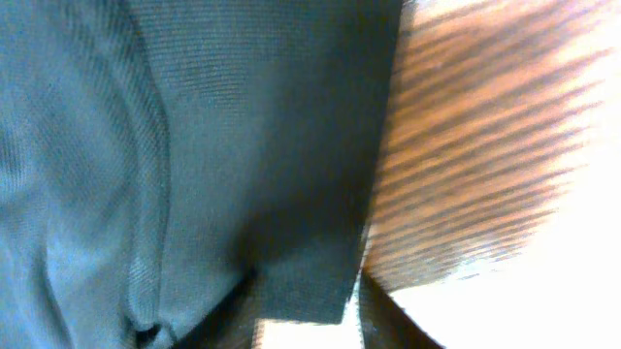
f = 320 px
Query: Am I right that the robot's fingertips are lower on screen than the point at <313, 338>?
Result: No.
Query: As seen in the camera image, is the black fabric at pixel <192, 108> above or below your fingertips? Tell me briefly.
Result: In the camera image, the black fabric at pixel <192, 108> is above the fingertips.
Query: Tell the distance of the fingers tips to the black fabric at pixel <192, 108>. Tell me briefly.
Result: Measured from the fingertips, the black fabric at pixel <192, 108> is 61 mm away.
